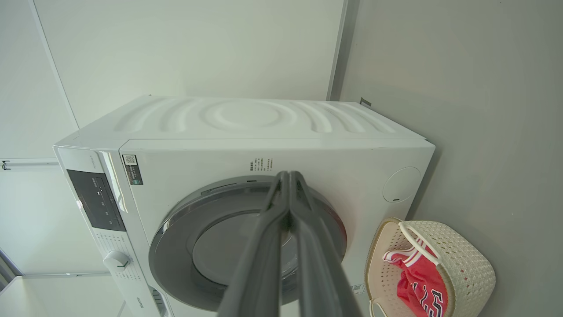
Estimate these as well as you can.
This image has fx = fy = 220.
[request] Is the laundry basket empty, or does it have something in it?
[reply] It has something in it
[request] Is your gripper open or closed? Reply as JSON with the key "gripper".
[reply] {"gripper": "closed"}
[request] What distance is point column 517, row 256 from the camera at?
[reply] 13.5 inches.
[request] How far is the machine at pixel column 246, row 119 from where the picture was taken?
[reply] 22.8 inches.
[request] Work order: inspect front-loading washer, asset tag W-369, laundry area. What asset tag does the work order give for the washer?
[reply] W-369
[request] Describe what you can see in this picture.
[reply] A white front-loading washing machine appears turned sideways in the view, with a pale basket holding red clothing beside it and your gripper's fingers in front.
